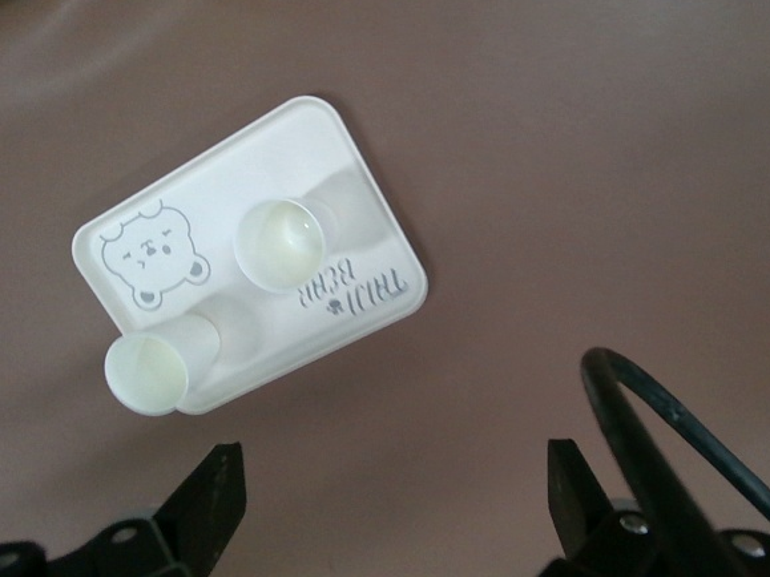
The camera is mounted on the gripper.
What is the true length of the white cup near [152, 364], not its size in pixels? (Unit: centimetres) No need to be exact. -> It measures roughly 10cm.
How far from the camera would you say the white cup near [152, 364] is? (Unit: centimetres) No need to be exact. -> 44cm from the camera.
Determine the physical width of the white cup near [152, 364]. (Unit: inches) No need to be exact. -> The white cup near [152, 364]: about 3in.
